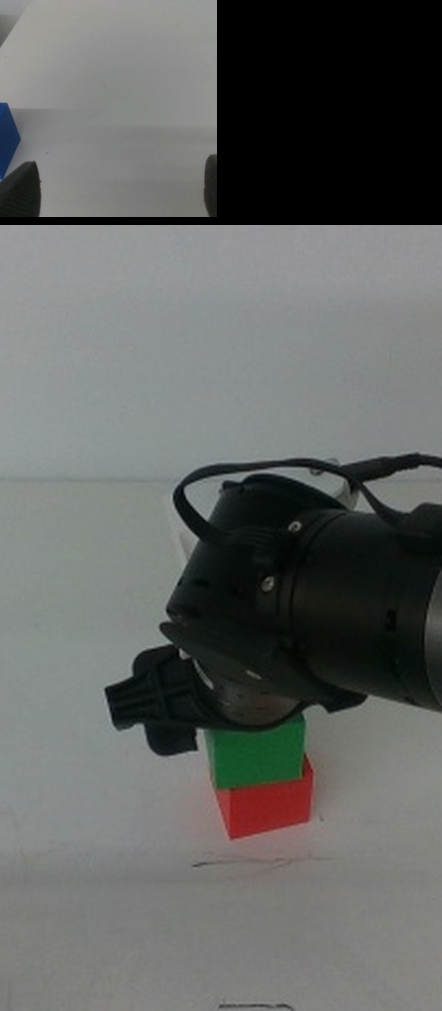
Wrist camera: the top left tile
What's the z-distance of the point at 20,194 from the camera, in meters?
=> It's about 0.096 meters away.
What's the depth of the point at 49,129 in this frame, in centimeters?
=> I'd say 28.6 centimeters.
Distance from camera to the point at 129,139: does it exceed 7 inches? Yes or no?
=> Yes
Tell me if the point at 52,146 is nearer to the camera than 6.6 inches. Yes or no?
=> No
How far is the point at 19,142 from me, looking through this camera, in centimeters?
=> The point at 19,142 sits about 27.3 centimeters away.
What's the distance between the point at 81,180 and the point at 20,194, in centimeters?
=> Roughly 14.3 centimeters.
